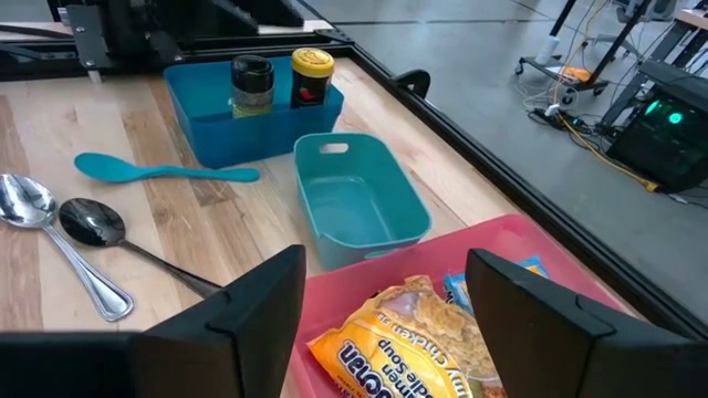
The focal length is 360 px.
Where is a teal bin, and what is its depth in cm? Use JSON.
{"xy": [362, 203], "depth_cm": 40.9}
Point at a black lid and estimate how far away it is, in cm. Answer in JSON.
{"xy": [251, 67], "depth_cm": 37.3}
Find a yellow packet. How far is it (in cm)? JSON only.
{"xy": [406, 352], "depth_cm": 25.3}
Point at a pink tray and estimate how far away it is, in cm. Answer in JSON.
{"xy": [507, 236], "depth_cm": 35.3}
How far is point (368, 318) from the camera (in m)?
0.278
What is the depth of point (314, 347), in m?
0.270
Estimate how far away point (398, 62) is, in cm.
297.8
